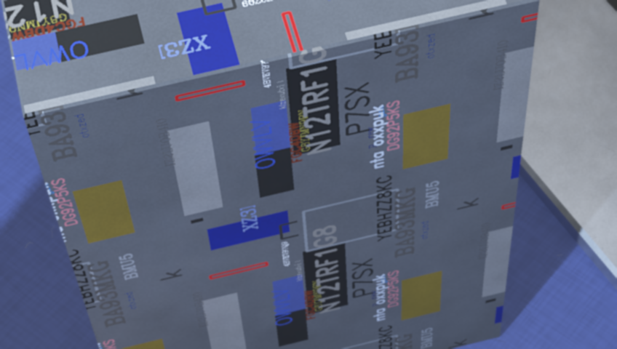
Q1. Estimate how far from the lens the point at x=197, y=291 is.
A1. 580 mm

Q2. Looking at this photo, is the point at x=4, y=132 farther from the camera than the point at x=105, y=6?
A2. yes

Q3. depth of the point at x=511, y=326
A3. 675 mm

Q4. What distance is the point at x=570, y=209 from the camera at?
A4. 691 mm

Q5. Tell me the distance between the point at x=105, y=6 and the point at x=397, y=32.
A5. 89 mm

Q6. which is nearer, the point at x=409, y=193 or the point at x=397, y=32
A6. the point at x=397, y=32

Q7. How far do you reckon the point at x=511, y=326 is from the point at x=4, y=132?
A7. 246 mm

